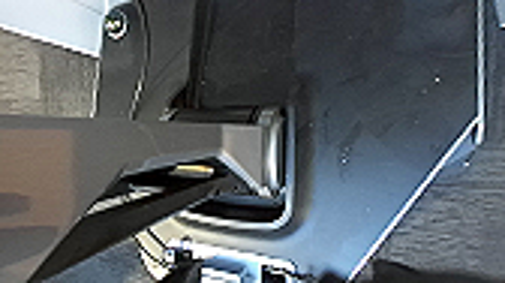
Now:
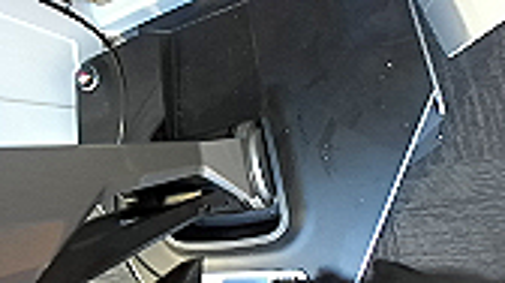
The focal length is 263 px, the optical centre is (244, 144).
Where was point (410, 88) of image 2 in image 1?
[451, 109]
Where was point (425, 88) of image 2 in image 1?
[468, 113]
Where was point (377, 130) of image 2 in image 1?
[404, 145]
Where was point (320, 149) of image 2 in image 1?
[339, 150]
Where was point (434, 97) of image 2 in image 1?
[475, 124]
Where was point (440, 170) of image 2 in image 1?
[452, 191]
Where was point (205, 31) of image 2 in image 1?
out of view
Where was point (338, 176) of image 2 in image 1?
[352, 182]
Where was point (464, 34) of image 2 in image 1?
out of view
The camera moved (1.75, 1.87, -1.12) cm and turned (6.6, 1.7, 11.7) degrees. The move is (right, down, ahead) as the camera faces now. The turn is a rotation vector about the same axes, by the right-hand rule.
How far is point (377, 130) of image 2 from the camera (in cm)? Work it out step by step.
Match in image 1: (404, 145)
Lens distortion: small
With the camera's turn undone = (404, 145) rotated by (-6.6, -1.7, -11.7) degrees = (394, 144)
Parallax in x = 394 - 377 = 17 px
Pixels from centre = 394 - 244 = 150 px
Depth = (focal length · move right - pixels from centre · move ahead) / parallax = (263 · 1.75 - 150 · (-1.12)) / 17 = (460.25 - (-168)) / 17 = 628.25 / 17 = 37.0 cm
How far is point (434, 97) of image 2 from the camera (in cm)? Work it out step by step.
Match in image 1: (475, 124)
Lens distortion: small
With the camera's turn undone = (475, 124) rotated by (-6.6, -1.7, -11.7) degrees = (454, 110)
Parallax in x = 454 - 434 = 20 px
Pixels from centre = 454 - 244 = 210 px
Depth = (focal length · move right - pixels from centre · move ahead) / parallax = (263 · 1.75 - 210 · (-1.12)) / 20 = (460.25 - (-235.2)) / 20 = 695.45 / 20 = 34.8 cm
